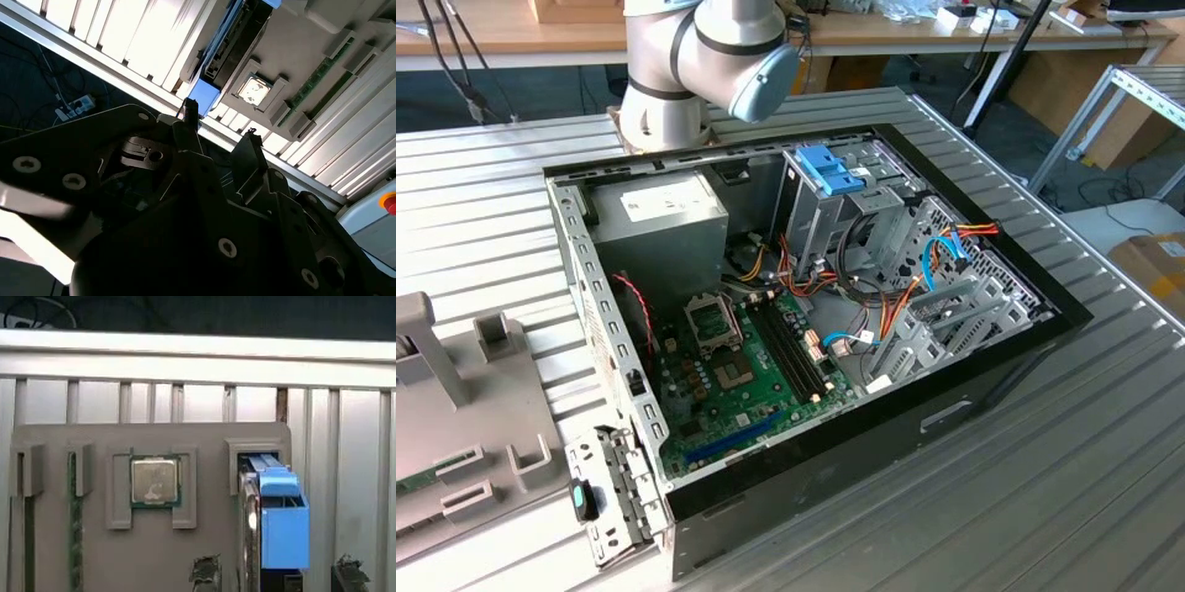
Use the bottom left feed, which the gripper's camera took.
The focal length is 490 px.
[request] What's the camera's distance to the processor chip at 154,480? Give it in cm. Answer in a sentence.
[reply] The camera sees the processor chip at 154,480 at a depth of 34.6 cm.
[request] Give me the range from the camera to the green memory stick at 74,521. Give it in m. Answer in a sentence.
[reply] Measured from the camera, the green memory stick at 74,521 is 0.337 m away.
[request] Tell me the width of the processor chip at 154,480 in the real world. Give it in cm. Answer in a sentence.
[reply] The true width of the processor chip at 154,480 is 3.3 cm.
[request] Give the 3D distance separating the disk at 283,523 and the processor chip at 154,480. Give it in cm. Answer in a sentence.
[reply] Measured point to point, the disk at 283,523 and the processor chip at 154,480 are 15.7 cm apart.
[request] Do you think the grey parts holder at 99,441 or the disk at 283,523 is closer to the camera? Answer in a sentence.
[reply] Of the grey parts holder at 99,441 and the disk at 283,523, the lower depth value goes to the disk.
